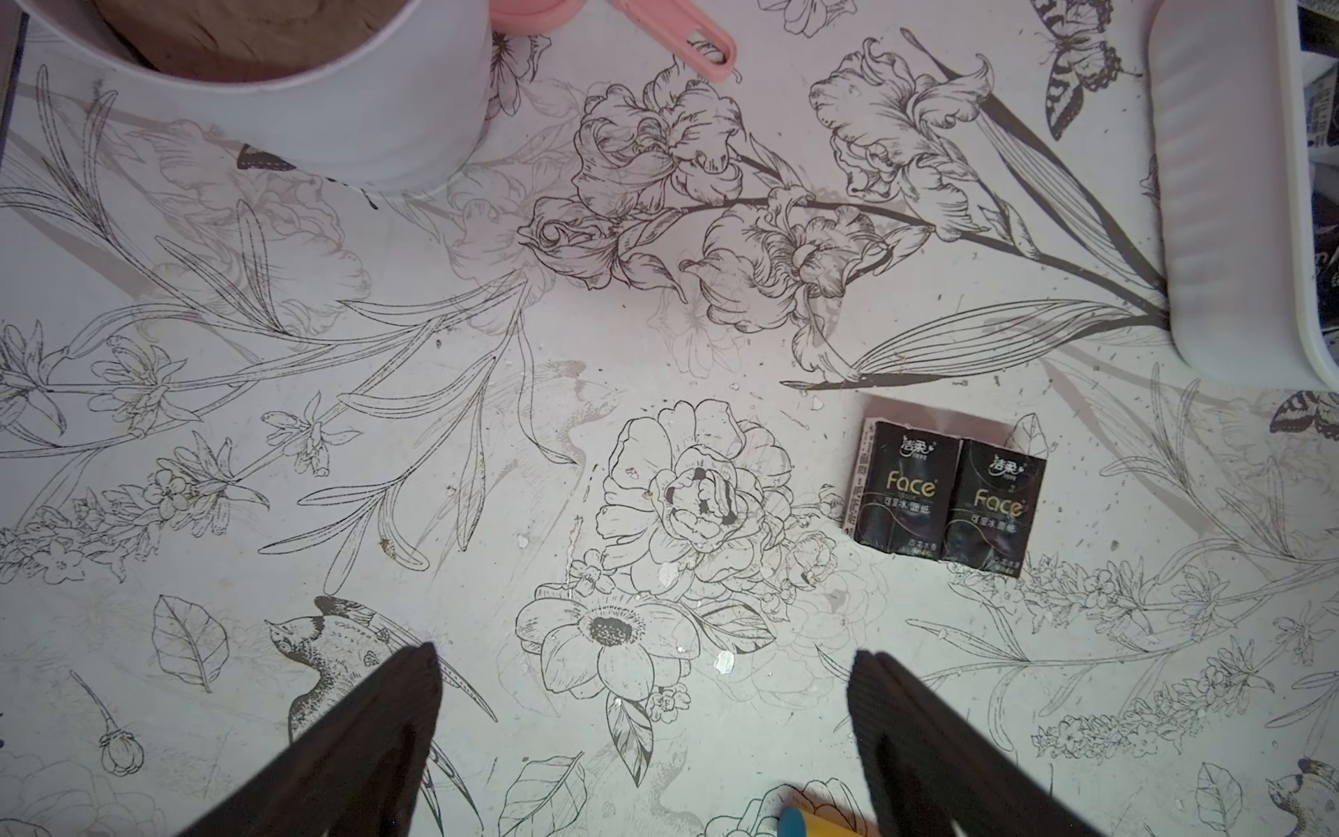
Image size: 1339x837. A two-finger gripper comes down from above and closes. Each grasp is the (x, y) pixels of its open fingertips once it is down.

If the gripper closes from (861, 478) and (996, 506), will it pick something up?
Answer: No

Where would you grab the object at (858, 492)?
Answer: [[914, 570], [946, 415]]

